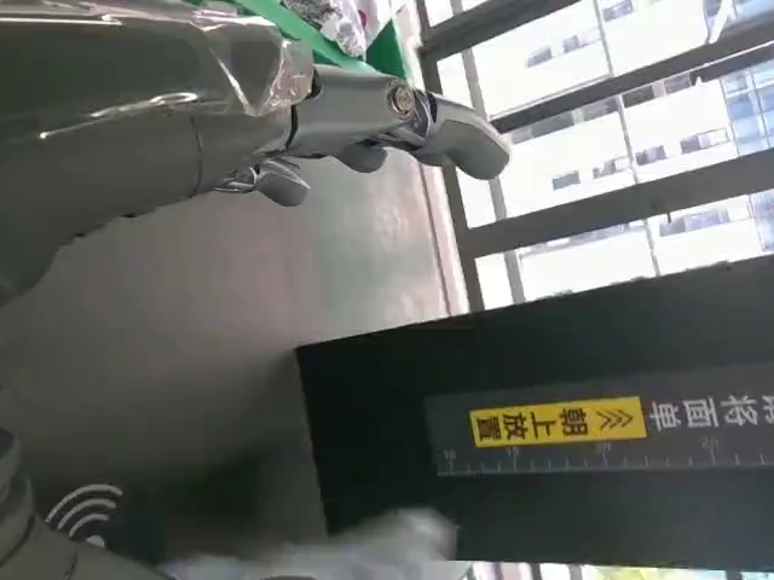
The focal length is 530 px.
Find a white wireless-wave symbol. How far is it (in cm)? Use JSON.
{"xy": [86, 514], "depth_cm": 22.3}
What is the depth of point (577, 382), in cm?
28.9
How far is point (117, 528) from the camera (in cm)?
23.5
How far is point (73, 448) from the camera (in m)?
0.223
